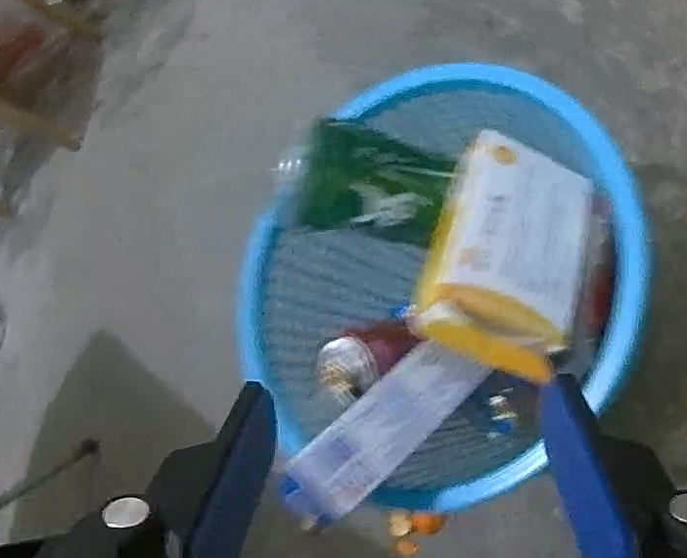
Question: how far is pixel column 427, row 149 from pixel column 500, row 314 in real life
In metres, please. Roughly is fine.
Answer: Looks like 0.15 m.

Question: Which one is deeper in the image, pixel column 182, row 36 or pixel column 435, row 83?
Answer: That would be pixel column 182, row 36.

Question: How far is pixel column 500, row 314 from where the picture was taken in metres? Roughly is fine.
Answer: I'd say 0.27 m.

